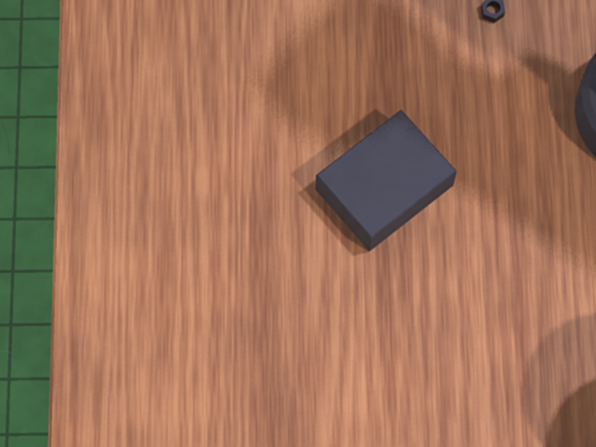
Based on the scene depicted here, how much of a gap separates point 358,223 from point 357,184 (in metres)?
0.023

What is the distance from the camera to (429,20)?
44.21 inches

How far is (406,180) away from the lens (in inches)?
41.86

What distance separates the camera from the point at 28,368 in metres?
1.719

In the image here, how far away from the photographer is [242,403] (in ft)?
3.437

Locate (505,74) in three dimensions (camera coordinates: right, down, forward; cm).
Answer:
(12.2, -8.8, 111.2)

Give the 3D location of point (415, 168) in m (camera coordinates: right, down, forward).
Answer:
(0.066, -0.031, 1.065)

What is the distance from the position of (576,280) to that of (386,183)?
122 millimetres

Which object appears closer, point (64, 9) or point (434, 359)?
point (434, 359)

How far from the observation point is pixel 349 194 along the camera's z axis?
3.479 feet

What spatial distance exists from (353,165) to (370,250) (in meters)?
0.050

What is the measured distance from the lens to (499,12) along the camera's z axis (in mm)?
1117

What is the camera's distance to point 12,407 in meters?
1.707

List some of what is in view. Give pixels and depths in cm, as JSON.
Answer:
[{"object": "nut", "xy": [491, 16], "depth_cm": 111.6}]

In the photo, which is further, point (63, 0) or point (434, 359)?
point (63, 0)

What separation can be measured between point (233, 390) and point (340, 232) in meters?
0.110

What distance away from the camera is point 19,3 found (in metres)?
1.836
